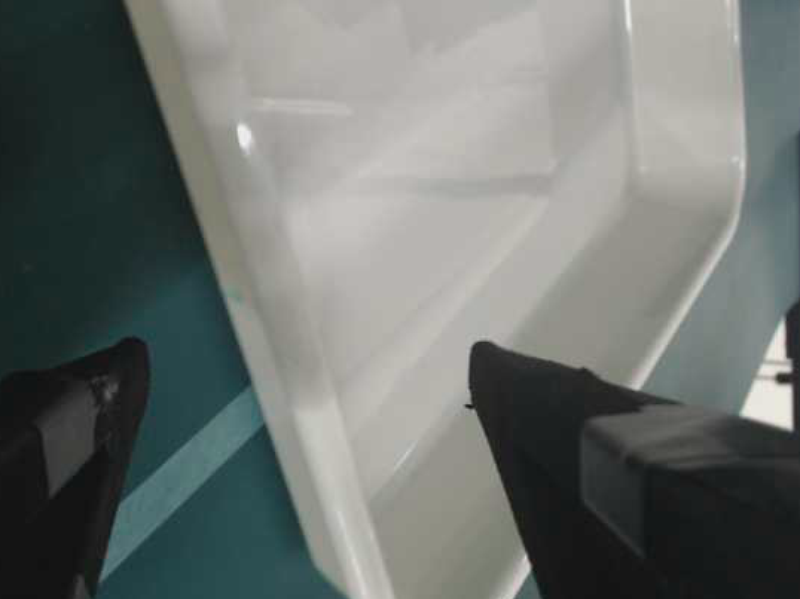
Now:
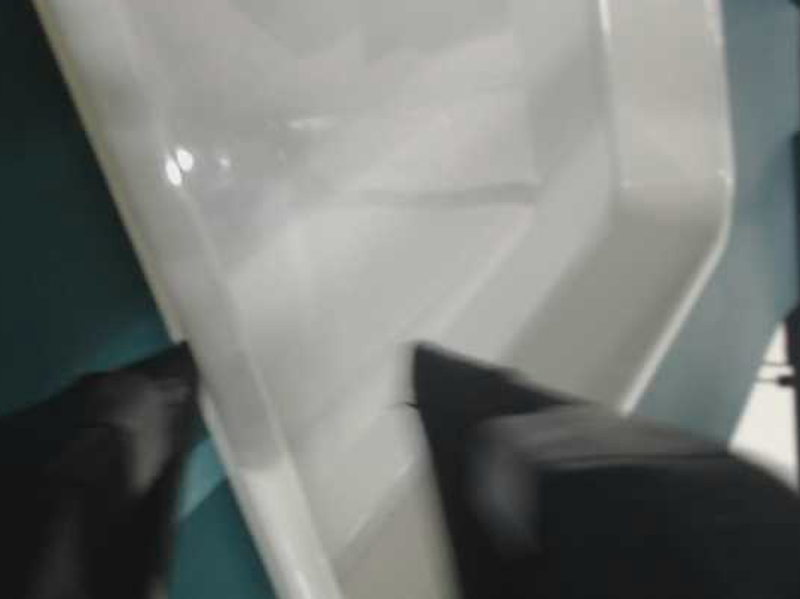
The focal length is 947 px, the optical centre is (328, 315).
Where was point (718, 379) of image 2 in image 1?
[720, 369]
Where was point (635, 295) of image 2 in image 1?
[647, 277]
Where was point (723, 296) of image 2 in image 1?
[728, 288]
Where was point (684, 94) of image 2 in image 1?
[701, 85]
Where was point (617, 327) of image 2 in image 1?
[629, 308]
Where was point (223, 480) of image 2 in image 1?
[259, 429]
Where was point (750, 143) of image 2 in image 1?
[759, 139]
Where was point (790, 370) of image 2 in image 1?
[789, 368]
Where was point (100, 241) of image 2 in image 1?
[158, 193]
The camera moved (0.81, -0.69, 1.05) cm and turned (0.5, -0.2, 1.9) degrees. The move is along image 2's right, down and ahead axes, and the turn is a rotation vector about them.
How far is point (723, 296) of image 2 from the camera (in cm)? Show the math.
In image 1: (728, 288)
Lens distortion: small
Without the rotation = (728, 288) rotated by (-0.5, 0.2, -1.9) degrees = (731, 283)
Disparity in y = 283 − 296 = -13 px
Pixels from centre = 283 − 315 = -32 px
Depth = (focal length × move down − pixels from centre × move ahead) ÷ disparity = (947 × (-0.69) − (-32) × 1.05) ÷ (-13) = (-653.43 − (-33.6)) ÷ (-13) = -619.83 ÷ (-13) = 47.7 cm
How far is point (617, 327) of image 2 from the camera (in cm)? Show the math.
In image 1: (629, 308)
Lens distortion: small
Without the rotation = (629, 308) rotated by (-0.5, 0.2, -1.9) degrees = (632, 306)
Disparity in y = 306 − 327 = -21 px
Pixels from centre = 306 − 315 = -9 px
Depth = (focal length × move down − pixels from centre × move ahead) ÷ disparity = (947 × (-0.69) − (-9) × 1.05) ÷ (-21) = (-653.43 − (-9.45)) ÷ (-21) = -643.98 ÷ (-21) = 30.7 cm
